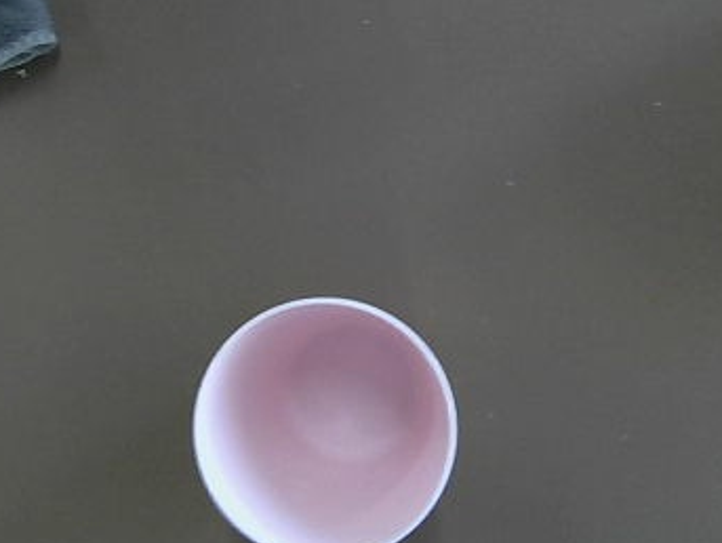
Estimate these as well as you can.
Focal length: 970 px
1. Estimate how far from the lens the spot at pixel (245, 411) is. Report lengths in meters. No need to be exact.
0.32 m
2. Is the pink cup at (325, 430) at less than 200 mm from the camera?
No
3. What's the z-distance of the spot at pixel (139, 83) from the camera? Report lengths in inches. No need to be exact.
15 in
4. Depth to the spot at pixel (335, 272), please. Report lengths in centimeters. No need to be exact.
37 cm
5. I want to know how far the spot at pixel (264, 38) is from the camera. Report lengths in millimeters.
366 mm
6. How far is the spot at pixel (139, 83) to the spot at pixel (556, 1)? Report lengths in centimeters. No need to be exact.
16 cm
